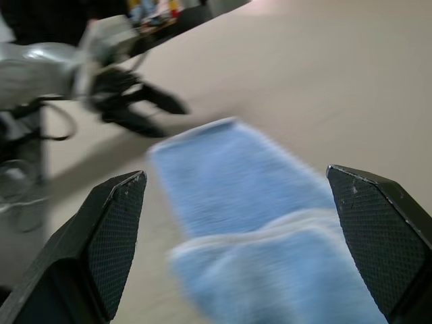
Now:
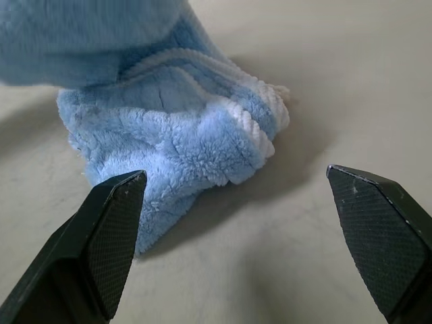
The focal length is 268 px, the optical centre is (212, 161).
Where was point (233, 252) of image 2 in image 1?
out of view
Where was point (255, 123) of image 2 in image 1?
hidden
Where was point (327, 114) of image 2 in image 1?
hidden
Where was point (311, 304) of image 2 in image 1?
out of view
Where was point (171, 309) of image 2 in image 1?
out of view
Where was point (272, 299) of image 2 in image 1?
out of view
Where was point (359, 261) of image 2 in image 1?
on the gripper
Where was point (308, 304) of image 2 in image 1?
out of view
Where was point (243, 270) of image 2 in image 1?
out of view
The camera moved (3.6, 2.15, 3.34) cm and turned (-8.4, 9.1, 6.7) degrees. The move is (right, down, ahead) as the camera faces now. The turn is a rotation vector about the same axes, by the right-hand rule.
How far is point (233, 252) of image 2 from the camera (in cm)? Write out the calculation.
Match in image 1: out of view, so can't triangulate
Depth by eye ≈ 12.6 cm
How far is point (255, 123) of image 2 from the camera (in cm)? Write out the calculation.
Match in image 1: hidden, so can't triangulate
Depth by eye ≈ 12.5 cm
